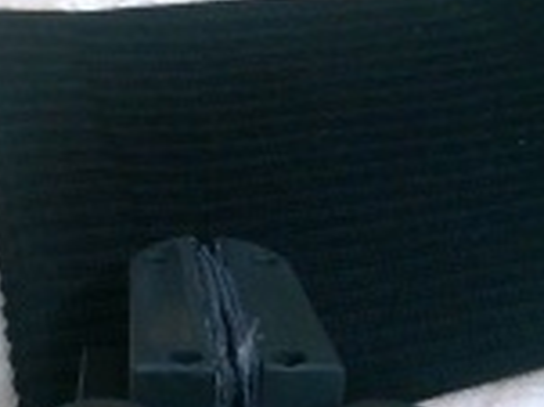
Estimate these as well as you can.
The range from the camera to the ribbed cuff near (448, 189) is 136 millimeters.
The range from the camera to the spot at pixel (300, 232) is 120 millimeters.
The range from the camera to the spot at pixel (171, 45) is 137 millimeters.
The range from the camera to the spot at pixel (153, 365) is 74 millimeters.
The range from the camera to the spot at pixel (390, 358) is 116 millimeters.
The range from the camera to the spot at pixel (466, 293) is 129 millimeters.
